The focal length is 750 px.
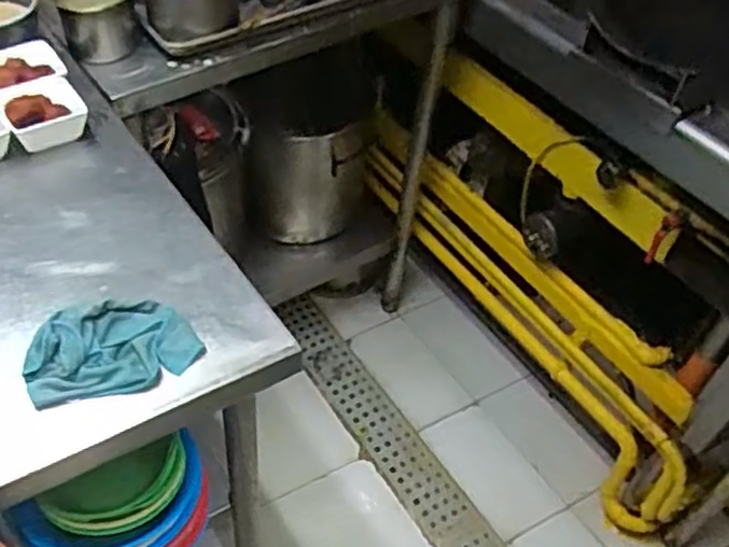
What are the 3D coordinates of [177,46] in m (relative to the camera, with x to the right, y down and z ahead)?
(-0.284, -0.337, 1.137)

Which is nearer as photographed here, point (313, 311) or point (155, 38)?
point (155, 38)

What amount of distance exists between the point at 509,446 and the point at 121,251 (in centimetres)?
115.2

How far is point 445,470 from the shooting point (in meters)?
1.66

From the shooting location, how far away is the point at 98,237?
2.660 ft

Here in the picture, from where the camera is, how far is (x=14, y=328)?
699 millimetres

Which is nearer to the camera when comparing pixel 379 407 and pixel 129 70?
pixel 129 70

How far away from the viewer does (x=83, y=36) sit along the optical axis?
3.605ft

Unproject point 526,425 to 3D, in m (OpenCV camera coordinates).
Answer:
(0.354, 0.343, 1.705)

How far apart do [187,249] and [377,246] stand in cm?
97.7

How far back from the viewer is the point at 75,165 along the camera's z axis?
891 millimetres

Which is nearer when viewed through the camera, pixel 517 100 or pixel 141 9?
pixel 141 9

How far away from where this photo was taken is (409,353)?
187.0cm

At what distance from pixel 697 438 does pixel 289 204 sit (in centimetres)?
89.7

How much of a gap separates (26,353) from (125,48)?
0.62m

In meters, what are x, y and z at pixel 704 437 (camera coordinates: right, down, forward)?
(0.553, 0.276, 1.303)

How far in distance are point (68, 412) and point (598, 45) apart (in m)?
0.94

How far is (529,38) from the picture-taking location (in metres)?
1.32

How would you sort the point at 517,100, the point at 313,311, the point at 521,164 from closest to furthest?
the point at 517,100 < the point at 521,164 < the point at 313,311

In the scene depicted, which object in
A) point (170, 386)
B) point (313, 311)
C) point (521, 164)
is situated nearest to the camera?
point (170, 386)

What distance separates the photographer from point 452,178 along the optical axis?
1.71m

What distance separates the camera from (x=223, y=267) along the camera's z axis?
0.78 m

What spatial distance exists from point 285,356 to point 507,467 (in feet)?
3.61
